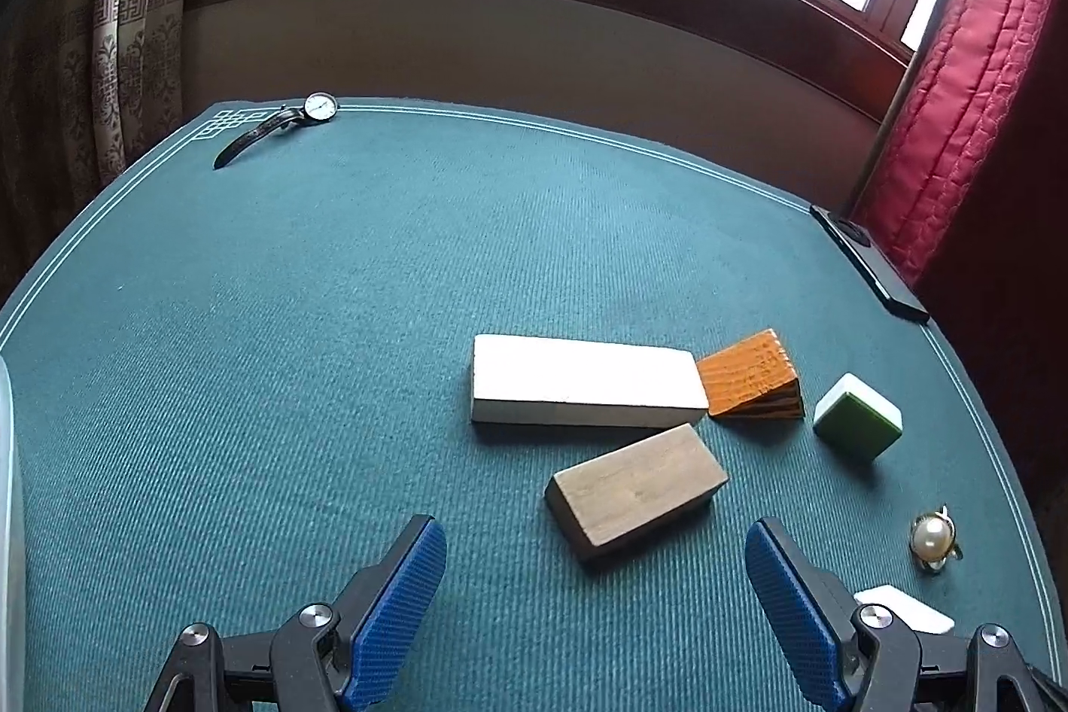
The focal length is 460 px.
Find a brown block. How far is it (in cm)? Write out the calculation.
Location: (748, 378)
Endpoints: (740, 342), (759, 418)
Span in pixels = sqrt((759 - 740)^2 + (418 - 342)^2) = 78 px
True span ≈ 3.6 cm
Depth = focal length * true span / span in pixels = 460 * 3.6 / 78 = 21.2 cm
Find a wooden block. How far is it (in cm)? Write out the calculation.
Location: (606, 501)
Endpoints: (617, 450), (656, 525)
Span in pixels = sqrt((656 - 617)^2 + (525 - 450)^2) = 85 px
True span ≈ 2.8 cm
Depth = focal length * true span / span in pixels = 460 * 2.8 / 85 = 15.2 cm
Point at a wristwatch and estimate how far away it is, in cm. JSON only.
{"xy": [317, 107], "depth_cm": 28.5}
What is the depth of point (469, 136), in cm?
31.8
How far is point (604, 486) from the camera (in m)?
0.15
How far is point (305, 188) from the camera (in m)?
0.23
